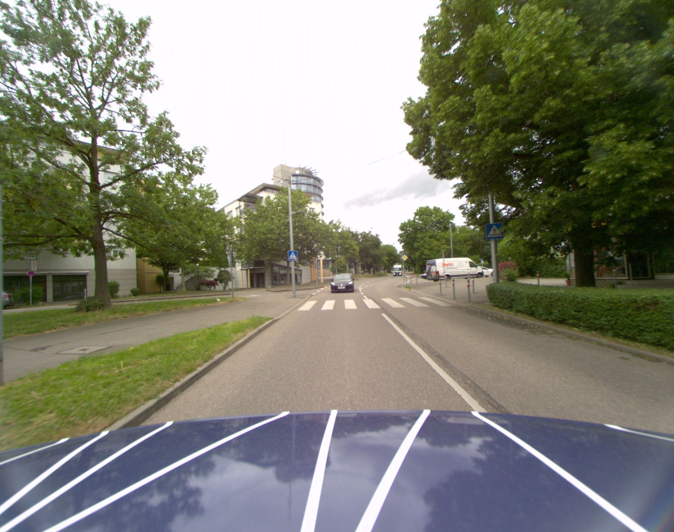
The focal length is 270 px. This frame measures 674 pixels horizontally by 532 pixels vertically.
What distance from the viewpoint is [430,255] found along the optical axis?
52.9 metres

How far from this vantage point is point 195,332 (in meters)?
7.79

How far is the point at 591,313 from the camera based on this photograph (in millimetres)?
5580

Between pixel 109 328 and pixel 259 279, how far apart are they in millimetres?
44200

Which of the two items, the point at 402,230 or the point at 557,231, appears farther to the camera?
the point at 402,230

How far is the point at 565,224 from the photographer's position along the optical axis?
692 centimetres

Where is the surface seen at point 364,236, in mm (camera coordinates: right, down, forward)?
(6761, -7222, 68372)

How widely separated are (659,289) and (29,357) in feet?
63.2

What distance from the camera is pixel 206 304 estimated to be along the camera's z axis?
1376 centimetres

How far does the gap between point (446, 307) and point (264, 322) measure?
744cm

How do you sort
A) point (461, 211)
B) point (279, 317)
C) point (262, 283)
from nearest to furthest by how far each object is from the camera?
1. point (279, 317)
2. point (461, 211)
3. point (262, 283)

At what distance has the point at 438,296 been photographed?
50.0 feet

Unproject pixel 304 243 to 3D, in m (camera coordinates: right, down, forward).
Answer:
(-4.11, -2.75, 34.66)

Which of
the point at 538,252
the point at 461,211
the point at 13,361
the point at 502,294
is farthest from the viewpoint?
the point at 461,211

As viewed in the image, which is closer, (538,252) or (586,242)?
(586,242)

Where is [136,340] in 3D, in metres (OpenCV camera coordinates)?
(-5.14, 1.91, 6.94)

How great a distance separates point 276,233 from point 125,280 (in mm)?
17298

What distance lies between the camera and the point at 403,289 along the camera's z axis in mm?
22628

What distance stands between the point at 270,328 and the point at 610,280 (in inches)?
597

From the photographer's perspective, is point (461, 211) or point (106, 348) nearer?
point (106, 348)

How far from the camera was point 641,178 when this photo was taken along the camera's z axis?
489cm

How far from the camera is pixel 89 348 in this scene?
20.5 feet

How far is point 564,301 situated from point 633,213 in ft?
6.95
